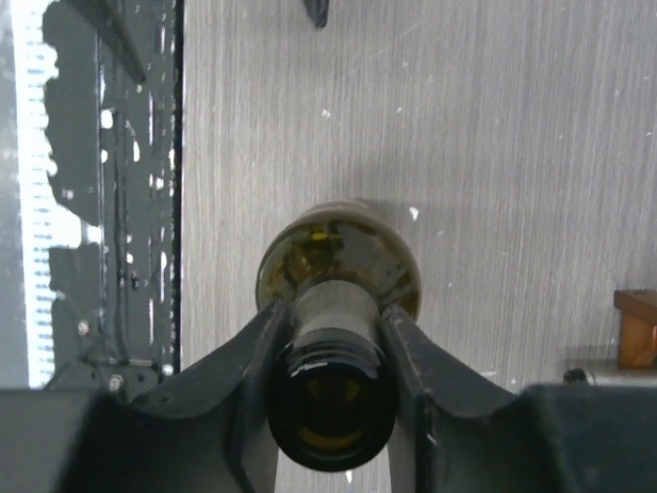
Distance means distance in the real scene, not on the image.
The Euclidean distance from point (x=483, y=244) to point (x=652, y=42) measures 8 inches.
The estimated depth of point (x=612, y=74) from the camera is 14 inches.
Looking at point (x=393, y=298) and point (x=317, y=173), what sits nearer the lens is point (x=393, y=298).
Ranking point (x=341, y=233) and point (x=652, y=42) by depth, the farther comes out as point (x=652, y=42).
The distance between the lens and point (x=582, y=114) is 14 inches.
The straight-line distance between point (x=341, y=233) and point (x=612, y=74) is 12 inches.
